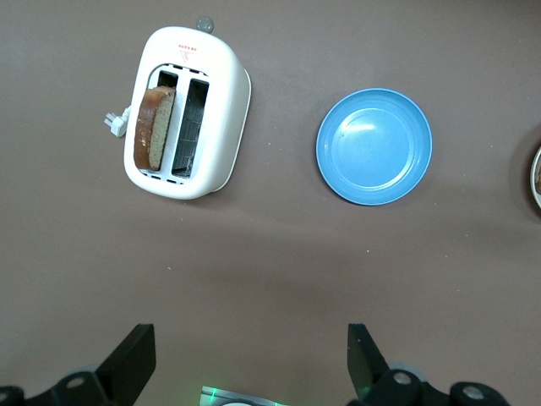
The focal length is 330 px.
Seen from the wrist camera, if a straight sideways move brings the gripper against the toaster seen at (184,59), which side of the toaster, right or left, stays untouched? Left
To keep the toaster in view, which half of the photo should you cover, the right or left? Right
